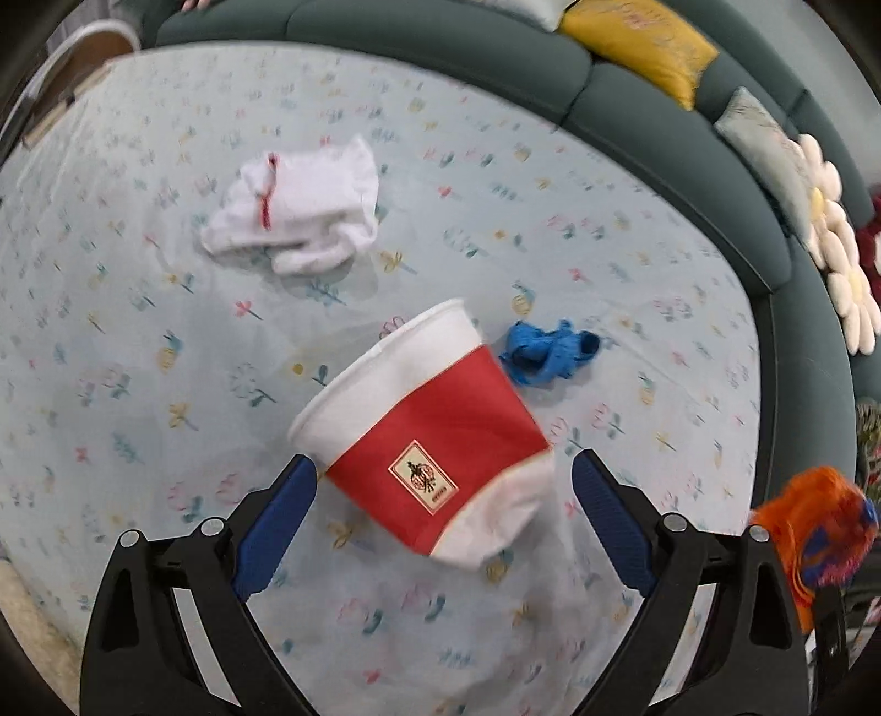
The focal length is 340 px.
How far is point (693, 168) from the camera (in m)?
0.474
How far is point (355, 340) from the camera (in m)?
0.155
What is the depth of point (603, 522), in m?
0.086
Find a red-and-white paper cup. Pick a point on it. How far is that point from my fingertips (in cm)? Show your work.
Where the fingertips would meet: pixel (441, 446), depth ≈ 13.1 cm
Red-and-white paper cup: pixel (427, 434), depth ≈ 11.0 cm
Forward = object depth - fingertip depth = 11.0 - 13.1 = -2.1 cm
Right of the fingertips ≈ -0.5 cm
Down from the fingertips ≈ -0.9 cm
Total distance = sqrt(forward^2 + right^2 + down^2) = sqrt((-2.1)^2 + (-0.5)^2 + (-0.9)^2) = 2.3 cm
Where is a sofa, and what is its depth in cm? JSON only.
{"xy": [632, 99], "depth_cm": 46.7}
